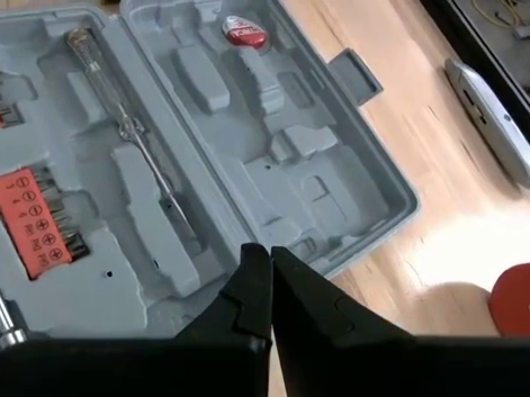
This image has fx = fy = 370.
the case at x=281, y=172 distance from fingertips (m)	0.129
